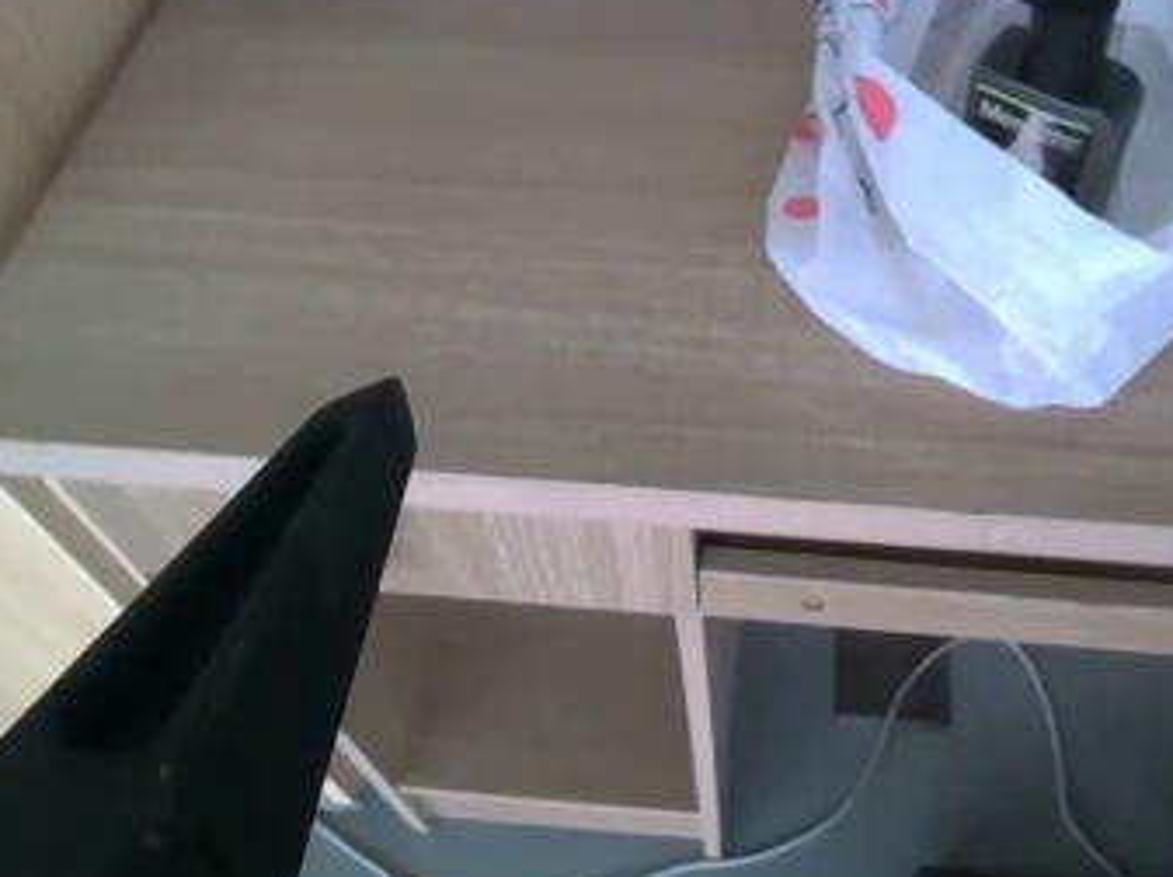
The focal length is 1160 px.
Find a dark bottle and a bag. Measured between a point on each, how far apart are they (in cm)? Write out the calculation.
Dark bottle: pixel (1049, 106), depth ≈ 42.6 cm
Bag: pixel (990, 287), depth ≈ 42.2 cm
Difference in the image plane ≈ 7.1 cm
Depth difference = 42.6 - 42.2 = 0.4 cm
Straight-line distance = √(difference in the image plane² + depth difference²) = √(7.1² + 0.4²) = 7.1 cm
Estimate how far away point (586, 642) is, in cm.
102.0
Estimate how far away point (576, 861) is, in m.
1.025
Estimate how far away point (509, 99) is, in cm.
56.0
